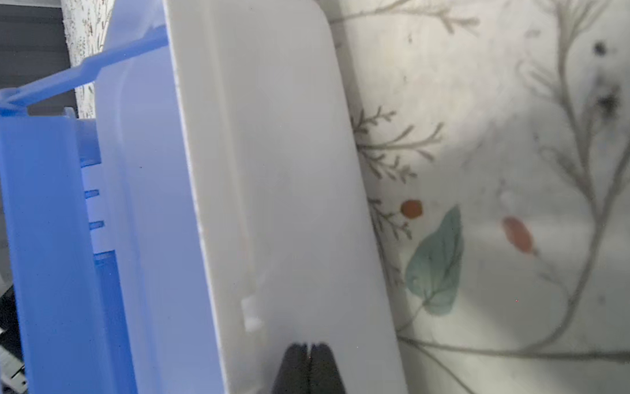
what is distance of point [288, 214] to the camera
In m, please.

Looking through the camera, point [288, 214] is about 0.103 m away.

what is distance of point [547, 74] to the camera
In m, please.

Looking through the camera, point [547, 74] is about 0.079 m away.

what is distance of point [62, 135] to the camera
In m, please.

Looking through the camera, point [62, 135] is about 0.195 m away.

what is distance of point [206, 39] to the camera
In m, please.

Looking through the camera, point [206, 39] is about 0.092 m away.

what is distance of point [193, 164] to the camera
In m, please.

Looking through the camera, point [193, 164] is about 0.086 m away.

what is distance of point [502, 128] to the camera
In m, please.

Looking through the camera, point [502, 128] is about 0.090 m away.

